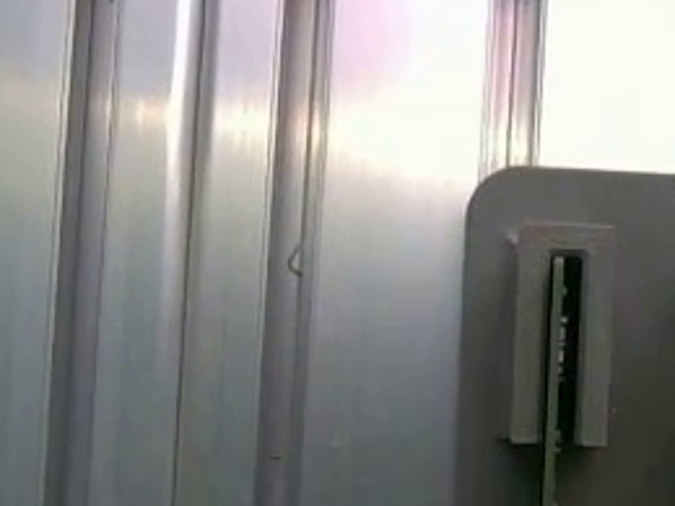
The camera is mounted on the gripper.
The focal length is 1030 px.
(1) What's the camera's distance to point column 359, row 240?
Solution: Approx. 19.2 cm
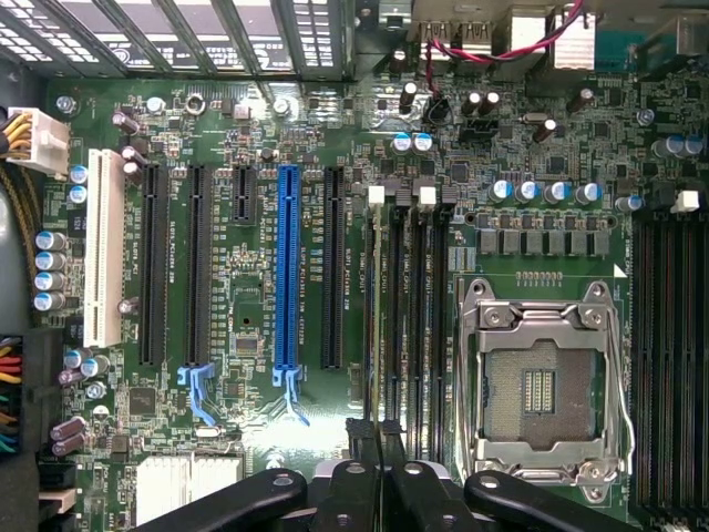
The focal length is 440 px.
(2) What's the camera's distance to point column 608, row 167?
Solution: Approx. 20.5 cm
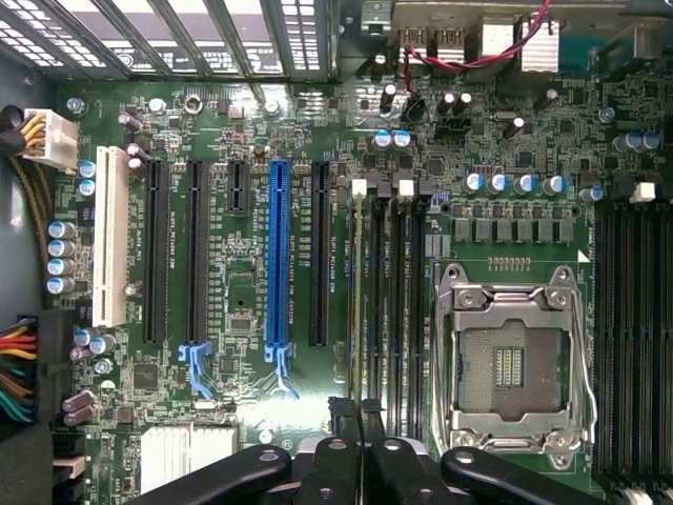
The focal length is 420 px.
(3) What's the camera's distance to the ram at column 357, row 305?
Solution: Approx. 20.6 cm
